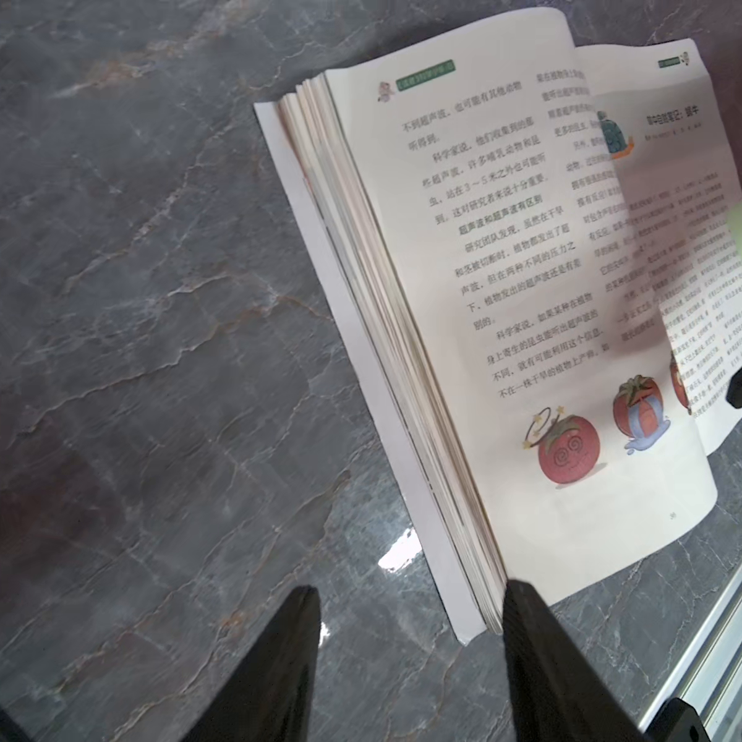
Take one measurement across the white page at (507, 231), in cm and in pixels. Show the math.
True size ≈ 28.1 cm
Opposite edges: (440, 36), (624, 566)
Apparent size = sqrt((624 - 440)^2 + (566 - 36)^2) = 561 px
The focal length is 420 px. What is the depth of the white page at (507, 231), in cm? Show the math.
Distance from the camera = focal length * true size / apparent size = 420 * 28.1 / 561 = 21.0 cm
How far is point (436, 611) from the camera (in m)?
0.203
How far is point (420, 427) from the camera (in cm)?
20.7
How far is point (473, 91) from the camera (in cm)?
21.0
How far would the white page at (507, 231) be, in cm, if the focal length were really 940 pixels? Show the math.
Distance from the camera = focal length * true size / apparent size = 940 * 28.1 / 561 = 47.1 cm
